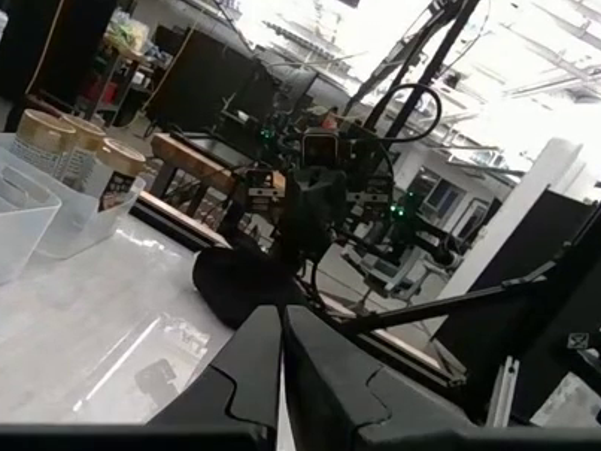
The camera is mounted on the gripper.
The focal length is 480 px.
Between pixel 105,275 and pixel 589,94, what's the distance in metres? 5.16
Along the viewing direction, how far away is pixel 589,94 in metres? 4.69
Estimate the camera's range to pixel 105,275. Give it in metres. 0.52
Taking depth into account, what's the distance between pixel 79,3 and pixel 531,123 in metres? 4.06
